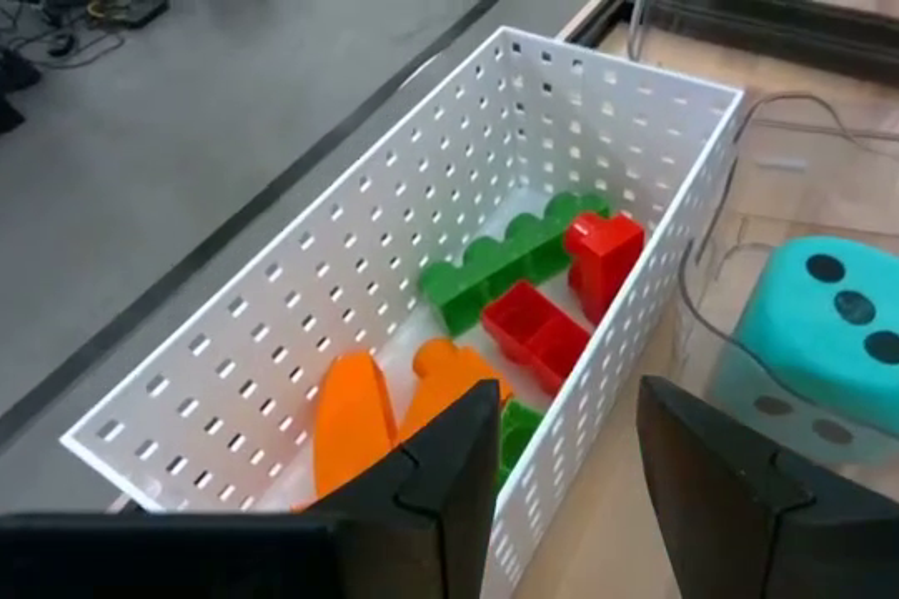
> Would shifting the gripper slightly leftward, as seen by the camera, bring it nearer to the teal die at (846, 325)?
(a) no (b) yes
(a) no
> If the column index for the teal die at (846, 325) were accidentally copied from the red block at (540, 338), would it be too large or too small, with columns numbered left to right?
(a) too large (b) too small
(b) too small
